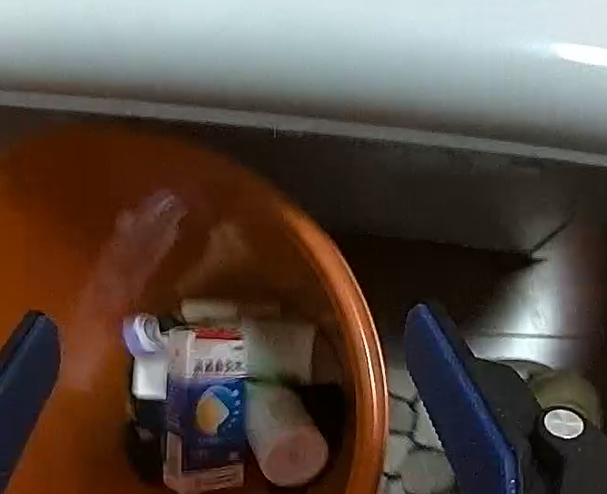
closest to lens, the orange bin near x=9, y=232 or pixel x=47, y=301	the orange bin near x=9, y=232
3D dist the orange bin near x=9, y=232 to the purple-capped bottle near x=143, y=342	15.5 cm
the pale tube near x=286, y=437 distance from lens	36.6 cm
